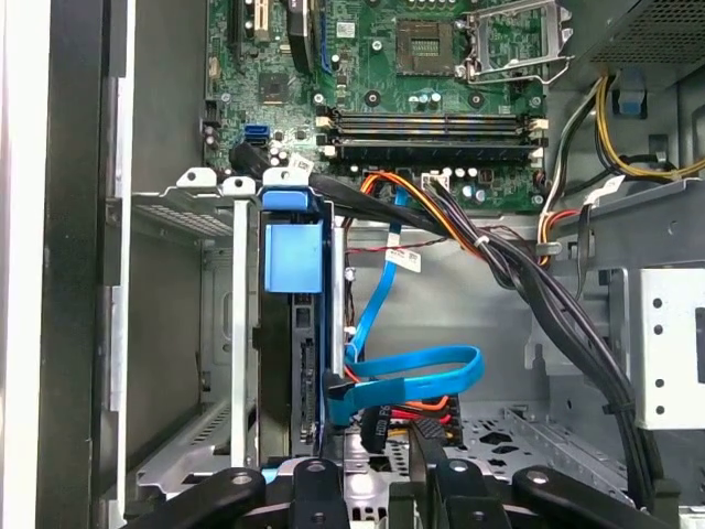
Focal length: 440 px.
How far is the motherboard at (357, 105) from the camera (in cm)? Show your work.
Physical span ~ 24.2 cm
Edges: (206, 105), (543, 105)
Span in pixels = 543 - 206 = 337 px
Depth = focal length * physical span / span in pixels = 440 * 24.2 / 337 = 31.6 cm
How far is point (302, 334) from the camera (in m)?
0.171
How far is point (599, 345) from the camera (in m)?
0.205
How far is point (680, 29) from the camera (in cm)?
25.3
